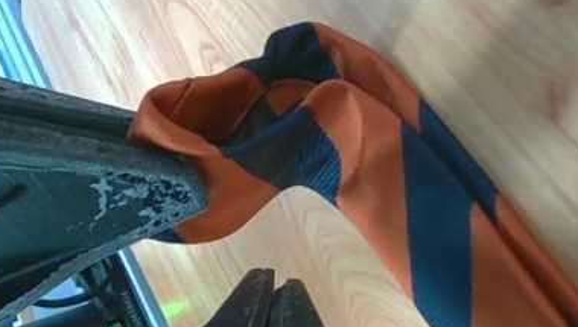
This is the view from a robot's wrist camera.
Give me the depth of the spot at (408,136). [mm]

roughly 152mm

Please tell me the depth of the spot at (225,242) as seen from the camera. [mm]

roughly 263mm

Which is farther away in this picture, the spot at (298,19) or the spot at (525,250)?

the spot at (298,19)

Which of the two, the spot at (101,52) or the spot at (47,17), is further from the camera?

the spot at (47,17)

